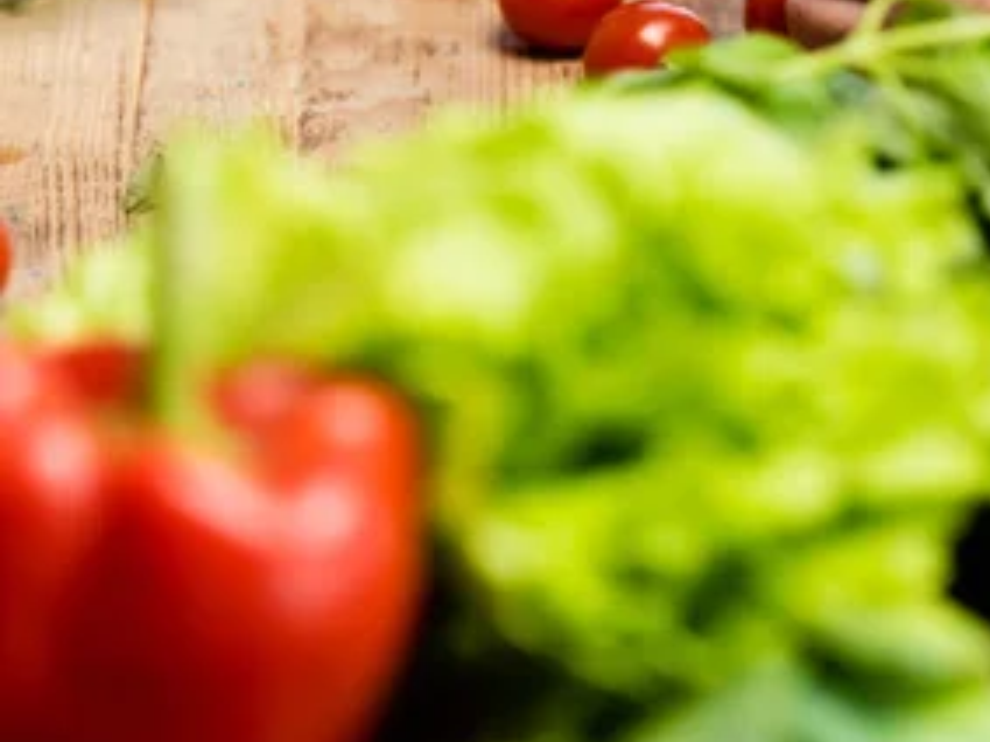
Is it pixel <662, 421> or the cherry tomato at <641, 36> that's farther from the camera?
the cherry tomato at <641, 36>

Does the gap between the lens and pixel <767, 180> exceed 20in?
yes

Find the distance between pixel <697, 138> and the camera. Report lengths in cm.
about 91.7cm

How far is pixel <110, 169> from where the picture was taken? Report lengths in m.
about 1.180m

